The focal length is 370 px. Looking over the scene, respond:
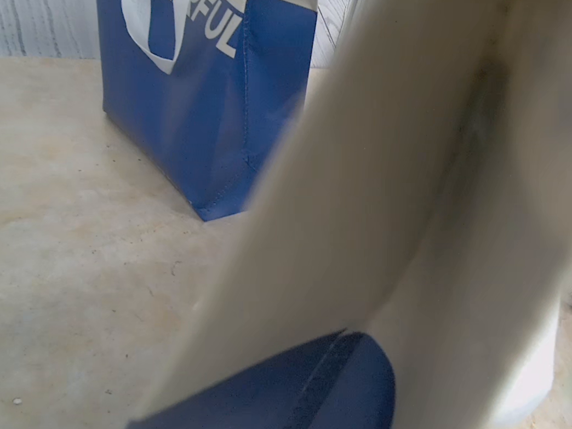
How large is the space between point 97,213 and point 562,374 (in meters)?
0.496

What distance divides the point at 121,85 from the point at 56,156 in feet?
0.278

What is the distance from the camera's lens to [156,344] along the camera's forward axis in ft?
0.914

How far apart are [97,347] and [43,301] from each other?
50mm

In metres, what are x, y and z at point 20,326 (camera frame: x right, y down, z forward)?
(-0.164, 0.070, 0.268)

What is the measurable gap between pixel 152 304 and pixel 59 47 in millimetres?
371

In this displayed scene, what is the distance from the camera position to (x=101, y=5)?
36.7 centimetres

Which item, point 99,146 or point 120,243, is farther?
point 99,146

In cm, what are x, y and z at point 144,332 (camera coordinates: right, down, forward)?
(-9.8, 8.2, 28.2)

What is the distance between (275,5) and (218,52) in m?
0.060

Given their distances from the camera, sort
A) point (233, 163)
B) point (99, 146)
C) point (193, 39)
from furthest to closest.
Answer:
point (99, 146) → point (233, 163) → point (193, 39)

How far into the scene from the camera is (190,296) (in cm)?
31.4

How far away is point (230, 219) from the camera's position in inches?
15.40

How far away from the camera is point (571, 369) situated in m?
0.359

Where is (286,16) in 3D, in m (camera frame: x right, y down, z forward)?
(0.006, -0.148, 0.326)

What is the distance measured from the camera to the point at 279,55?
1.128 ft

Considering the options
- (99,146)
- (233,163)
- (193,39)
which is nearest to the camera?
(193,39)

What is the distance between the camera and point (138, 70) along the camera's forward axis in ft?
1.178

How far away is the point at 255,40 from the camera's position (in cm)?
32.6

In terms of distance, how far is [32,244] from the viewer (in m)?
0.315

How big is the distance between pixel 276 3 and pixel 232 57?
57mm

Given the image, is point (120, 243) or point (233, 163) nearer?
point (120, 243)
